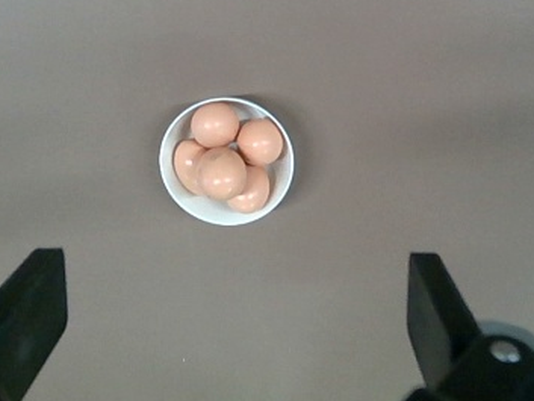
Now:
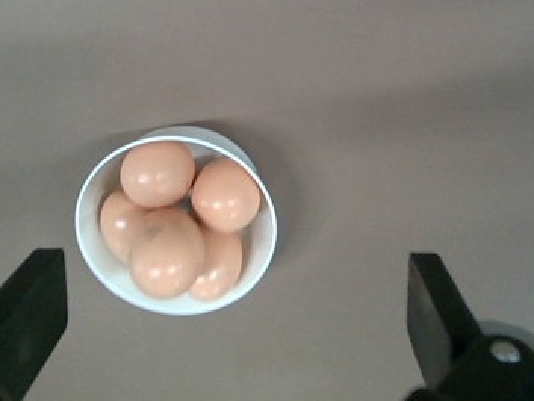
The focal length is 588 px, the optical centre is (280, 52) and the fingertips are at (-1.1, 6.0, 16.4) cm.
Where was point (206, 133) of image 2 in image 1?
[251, 104]
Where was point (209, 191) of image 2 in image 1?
[249, 135]
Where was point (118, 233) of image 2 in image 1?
[186, 169]
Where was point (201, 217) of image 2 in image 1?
[244, 151]
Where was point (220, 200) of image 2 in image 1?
[256, 141]
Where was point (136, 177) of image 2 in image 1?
[202, 125]
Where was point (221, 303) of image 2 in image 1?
[253, 217]
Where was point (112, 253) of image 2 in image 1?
[181, 182]
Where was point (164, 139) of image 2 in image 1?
[220, 100]
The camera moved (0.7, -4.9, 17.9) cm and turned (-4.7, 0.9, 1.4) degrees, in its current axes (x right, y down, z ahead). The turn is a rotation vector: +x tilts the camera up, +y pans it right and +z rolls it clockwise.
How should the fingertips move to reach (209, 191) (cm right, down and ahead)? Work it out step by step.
In image 1: (249, 135)
Lens distortion: small
Corrected for the turn = (249, 135) rotated by (4.7, -0.9, -1.4) degrees = (241, 87)
Shift in y = 87 - 191 = -104 px
Pixels from centre = 87 - 52 = 35 px
Depth = (focal length · move down - pixels from centre · move ahead) / shift = (588 · (-4.9) - 35 · 17.9) / (-104) = (-2881.2 - 626.5) / (-104) = -3507.7 / (-104) = 33.7 cm
Right of the camera = (x - centre x) · depth / focal length = (209 - 280) · 33.7 / 588 = -4.1 cm
Down from the camera = (y - centre y) · depth / focal length = (191 - 52) · 33.7 / 588 = 8.0 cm
From the fingertips = (right, down, depth) - fingertips = (-4.1, 8.0, 33.7) - (-1.1, 6.0, 16.4) = (-3.0, 2.0, 17.3) cm
Between the fingers? no
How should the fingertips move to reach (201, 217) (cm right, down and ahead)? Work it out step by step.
In image 1: (244, 151)
Lens distortion: small
Corrected for the turn = (244, 151) rotated by (4.7, -0.9, -1.4) degrees = (237, 103)
Shift in y = 103 - 217 = -114 px
Pixels from centre = 103 - 52 = 51 px
Depth = (focal length · move down - pixels from centre · move ahead) / shift = (588 · (-4.9) - 51 · 17.9) / (-114) = (-2881.2 - 912.9) / (-114) = -3794.1 / (-114) = 33.3 cm
Right of the camera = (x - centre x) · depth / focal length = (201 - 280) · 33.3 / 588 = -4.5 cm
Down from the camera = (y - centre y) · depth / focal length = (217 - 52) · 33.3 / 588 = 9.3 cm
From the fingertips = (right, down, depth) - fingertips = (-4.5, 9.3, 33.3) - (-1.1, 6.0, 16.4) = (-3.4, 3.3, 16.9) cm
Between the fingers? no
